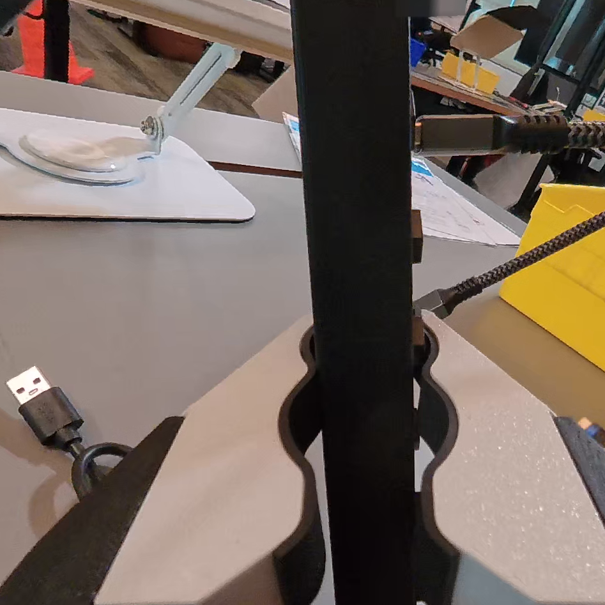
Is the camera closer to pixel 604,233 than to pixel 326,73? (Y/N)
N

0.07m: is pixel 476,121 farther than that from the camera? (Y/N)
Y

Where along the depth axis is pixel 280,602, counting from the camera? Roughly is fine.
It's 0.07m away.

